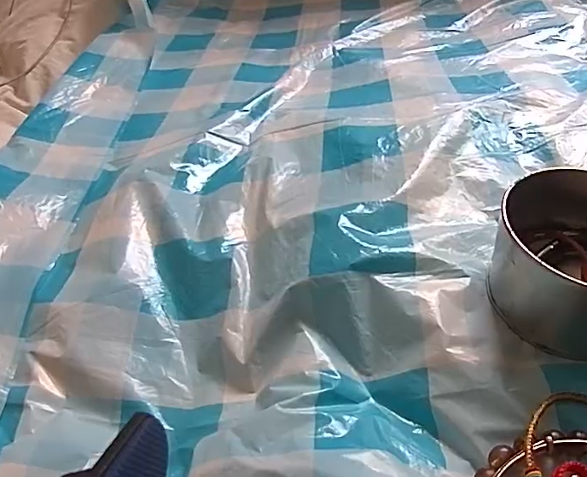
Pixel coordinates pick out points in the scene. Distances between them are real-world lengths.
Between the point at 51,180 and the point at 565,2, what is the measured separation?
64.5 cm

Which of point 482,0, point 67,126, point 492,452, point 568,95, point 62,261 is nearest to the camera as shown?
point 492,452

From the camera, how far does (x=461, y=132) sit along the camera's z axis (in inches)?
14.14

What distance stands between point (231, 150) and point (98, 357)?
0.199m

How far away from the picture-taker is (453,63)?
49.1cm

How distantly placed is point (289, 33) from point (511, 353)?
54.7cm

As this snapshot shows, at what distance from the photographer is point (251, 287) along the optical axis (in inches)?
11.62

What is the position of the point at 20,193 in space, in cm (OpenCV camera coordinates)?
(-21.4, -3.7, 36.9)

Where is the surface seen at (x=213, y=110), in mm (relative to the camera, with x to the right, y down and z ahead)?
(-78, -121, 486)

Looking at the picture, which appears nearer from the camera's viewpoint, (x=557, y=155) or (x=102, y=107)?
(x=557, y=155)

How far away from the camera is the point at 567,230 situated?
10.59 inches

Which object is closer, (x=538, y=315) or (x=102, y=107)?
(x=538, y=315)

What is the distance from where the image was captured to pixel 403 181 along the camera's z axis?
32.1cm

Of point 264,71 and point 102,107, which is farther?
point 264,71

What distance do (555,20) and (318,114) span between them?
0.343 meters

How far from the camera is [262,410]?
0.759 ft

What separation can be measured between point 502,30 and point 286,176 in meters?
0.367

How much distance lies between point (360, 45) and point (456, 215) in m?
0.343

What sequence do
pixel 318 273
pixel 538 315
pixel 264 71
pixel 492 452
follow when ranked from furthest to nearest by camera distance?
pixel 264 71
pixel 318 273
pixel 538 315
pixel 492 452

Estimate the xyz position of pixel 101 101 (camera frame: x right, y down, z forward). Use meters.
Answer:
(-0.202, -0.141, 0.506)

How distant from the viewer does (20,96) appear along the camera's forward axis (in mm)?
546

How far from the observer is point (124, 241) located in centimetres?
33.0

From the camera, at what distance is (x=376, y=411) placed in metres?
0.219
